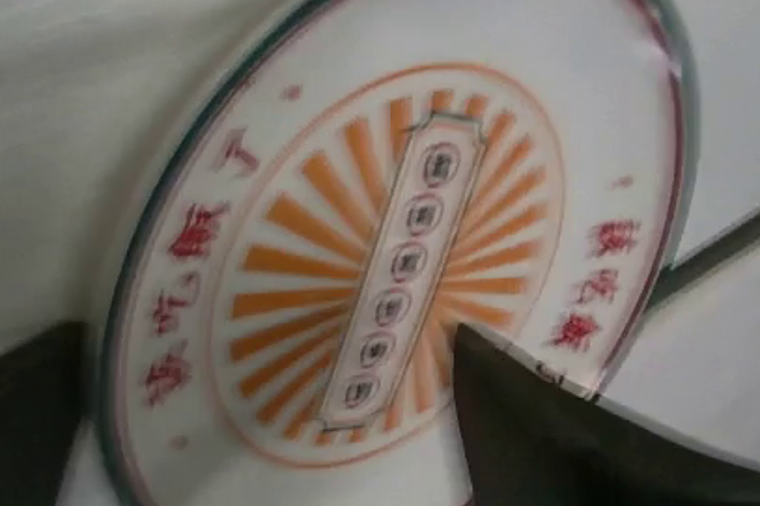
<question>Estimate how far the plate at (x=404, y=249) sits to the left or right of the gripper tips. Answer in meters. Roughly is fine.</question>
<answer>Just about 0.03 m right.</answer>
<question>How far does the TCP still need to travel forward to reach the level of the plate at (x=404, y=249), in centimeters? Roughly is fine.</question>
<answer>About 4 cm along the axis.</answer>
